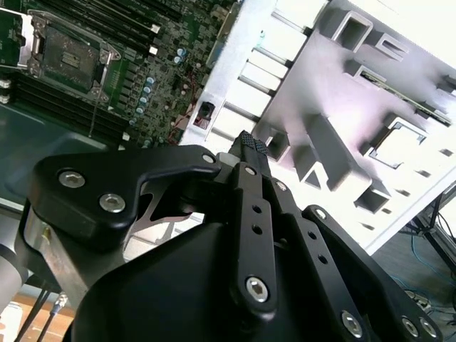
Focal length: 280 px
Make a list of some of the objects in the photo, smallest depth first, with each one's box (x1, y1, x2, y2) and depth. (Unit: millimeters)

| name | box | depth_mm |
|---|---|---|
| metal server chassis | [15, 132, 442, 342] | 70 |
| green motherboard | [0, 0, 239, 147] | 325 |

